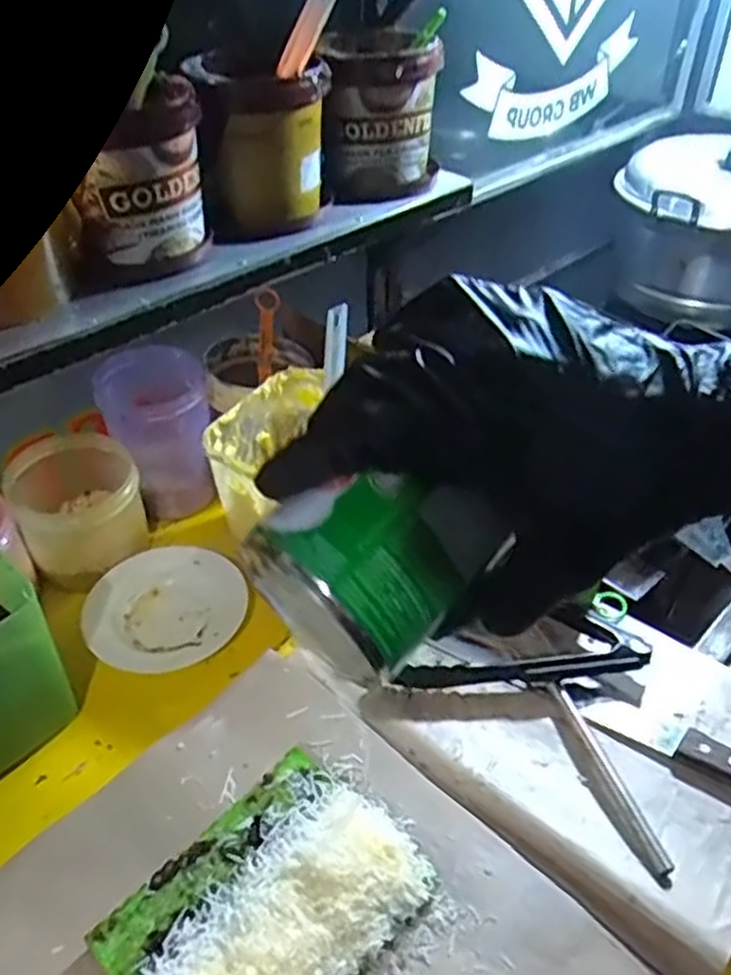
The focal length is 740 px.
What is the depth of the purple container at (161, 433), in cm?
79.9
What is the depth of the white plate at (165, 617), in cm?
70.2
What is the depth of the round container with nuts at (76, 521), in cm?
75.0
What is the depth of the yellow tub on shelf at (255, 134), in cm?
68.9
